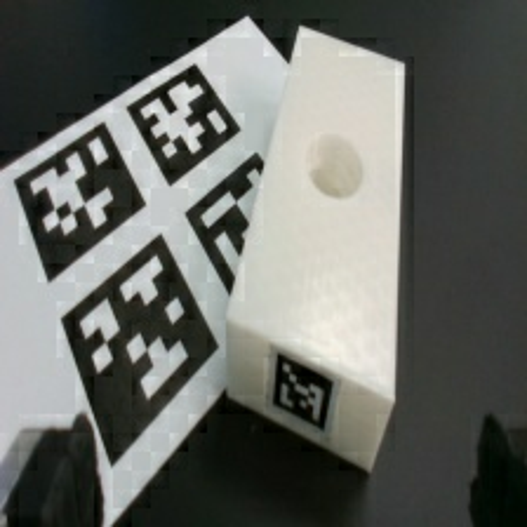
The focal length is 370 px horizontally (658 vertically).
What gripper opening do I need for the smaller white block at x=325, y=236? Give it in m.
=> Approximately 0.060 meters.
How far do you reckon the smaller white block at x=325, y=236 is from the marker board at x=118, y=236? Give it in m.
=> Roughly 0.100 meters in a straight line.
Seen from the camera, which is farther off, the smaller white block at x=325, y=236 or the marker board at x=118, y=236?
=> Farther: the marker board
